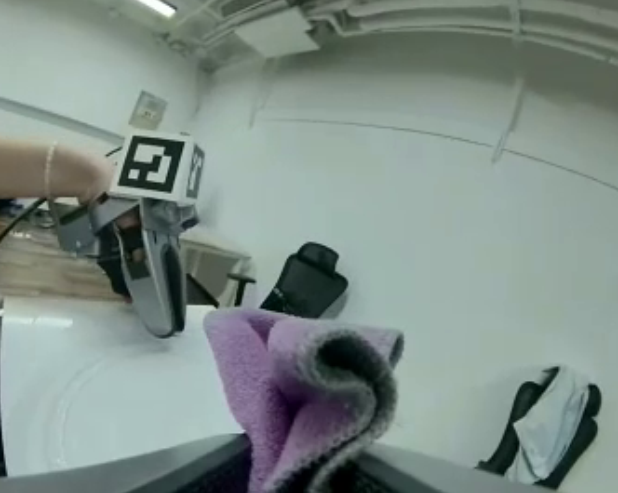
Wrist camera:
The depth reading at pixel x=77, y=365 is 0.16 metres.
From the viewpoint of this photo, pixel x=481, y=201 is 1.58 metres away.
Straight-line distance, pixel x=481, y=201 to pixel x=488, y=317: 0.69 metres.
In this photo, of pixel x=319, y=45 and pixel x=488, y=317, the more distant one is pixel x=319, y=45.
